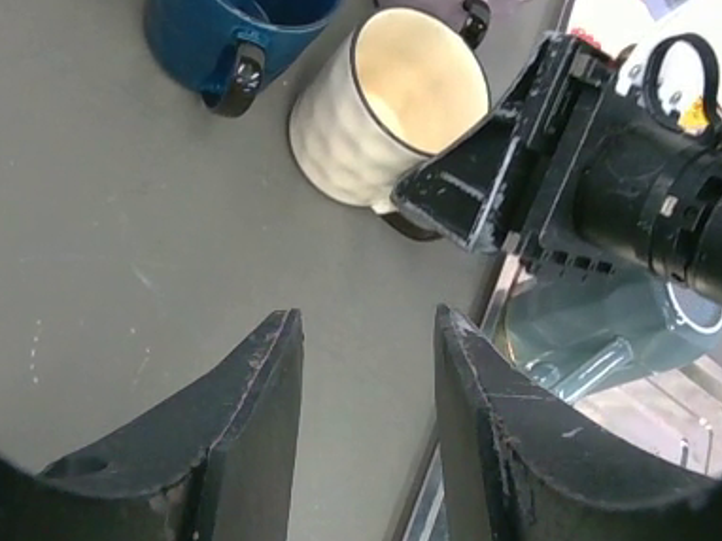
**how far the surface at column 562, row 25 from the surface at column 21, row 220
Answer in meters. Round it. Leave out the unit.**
0.44

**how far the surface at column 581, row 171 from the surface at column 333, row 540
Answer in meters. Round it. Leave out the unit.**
0.22

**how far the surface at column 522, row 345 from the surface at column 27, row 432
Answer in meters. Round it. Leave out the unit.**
0.29

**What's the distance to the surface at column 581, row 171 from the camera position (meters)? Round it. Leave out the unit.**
0.30

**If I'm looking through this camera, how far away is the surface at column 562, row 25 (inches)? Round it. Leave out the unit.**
23

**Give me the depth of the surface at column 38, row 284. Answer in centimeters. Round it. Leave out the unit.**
34

